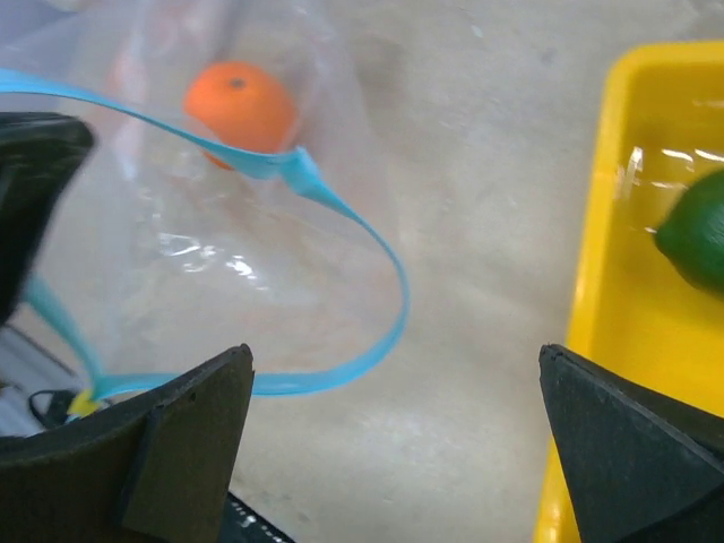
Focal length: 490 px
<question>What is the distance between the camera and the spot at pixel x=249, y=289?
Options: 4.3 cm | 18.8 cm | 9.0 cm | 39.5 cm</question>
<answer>39.5 cm</answer>
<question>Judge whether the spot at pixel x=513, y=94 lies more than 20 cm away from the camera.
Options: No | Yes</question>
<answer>Yes</answer>
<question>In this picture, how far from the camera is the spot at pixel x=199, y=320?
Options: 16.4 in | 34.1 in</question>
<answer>16.4 in</answer>
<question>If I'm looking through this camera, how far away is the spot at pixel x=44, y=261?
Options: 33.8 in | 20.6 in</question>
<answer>20.6 in</answer>
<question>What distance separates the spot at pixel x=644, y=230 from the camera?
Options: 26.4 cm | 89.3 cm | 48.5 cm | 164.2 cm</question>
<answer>26.4 cm</answer>
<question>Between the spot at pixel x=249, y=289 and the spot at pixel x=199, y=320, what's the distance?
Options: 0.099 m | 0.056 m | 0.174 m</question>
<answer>0.056 m</answer>
